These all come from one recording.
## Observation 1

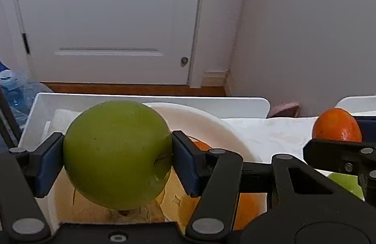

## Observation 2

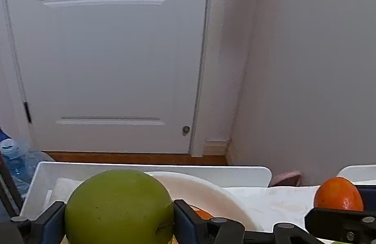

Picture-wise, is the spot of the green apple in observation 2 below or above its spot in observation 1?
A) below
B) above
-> A
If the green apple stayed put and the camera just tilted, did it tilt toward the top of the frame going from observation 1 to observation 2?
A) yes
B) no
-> A
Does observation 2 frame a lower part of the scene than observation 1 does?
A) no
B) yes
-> A
